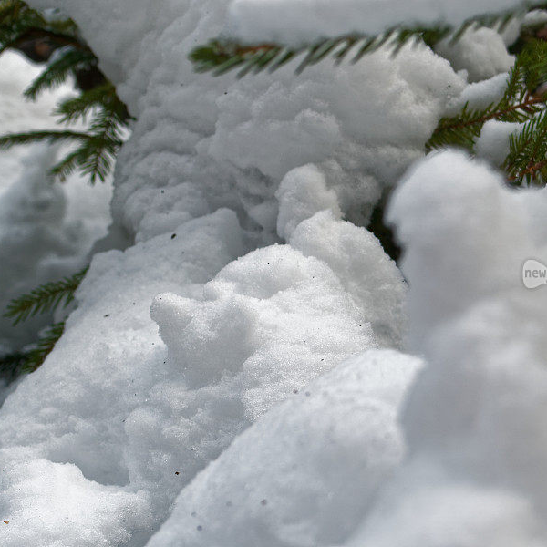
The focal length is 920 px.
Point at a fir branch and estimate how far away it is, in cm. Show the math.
Position in the image: (325, 48)
Endpoints: (193, 62), (510, 15)
Size in the image = √((510 - 193)² + (62 - 15)²) = 320 px
True size ≈ 18.0 cm
Distance from the camera = focal length × true size / size in the image = 920 × 18.0 / 320 = 51.8 cm
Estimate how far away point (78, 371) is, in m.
0.788
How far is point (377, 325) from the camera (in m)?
0.776
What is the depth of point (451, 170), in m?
0.481
